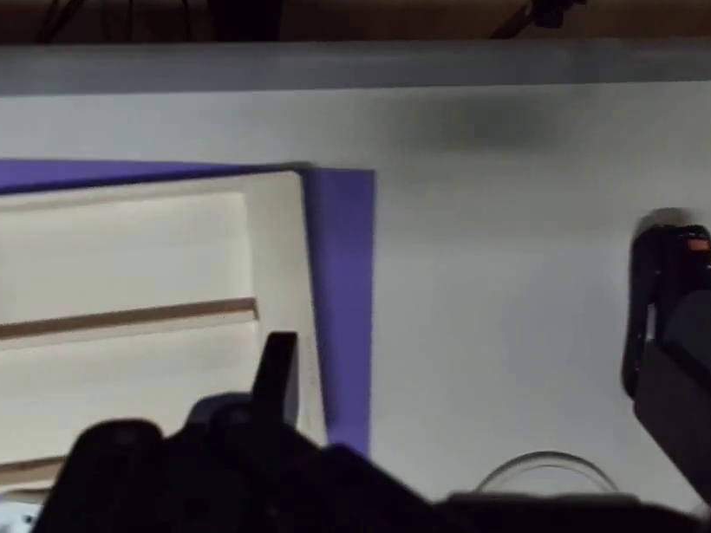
**Depth reading at the purple sheet at pixel 349,302? Not visible? Then just say "n/a".**
45.0 cm

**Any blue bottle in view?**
no

